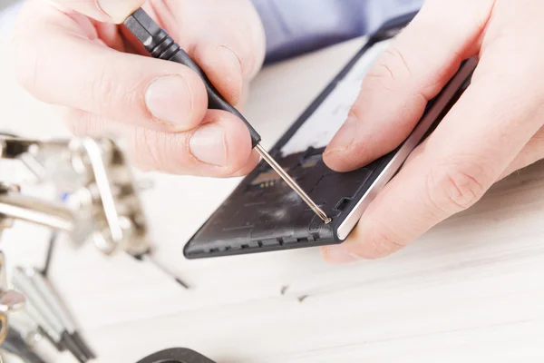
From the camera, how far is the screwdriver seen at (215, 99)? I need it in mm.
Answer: 249mm.
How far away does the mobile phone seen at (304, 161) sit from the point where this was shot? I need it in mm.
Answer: 281mm.
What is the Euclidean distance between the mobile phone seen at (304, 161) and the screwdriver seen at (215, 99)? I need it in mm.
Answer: 47mm.
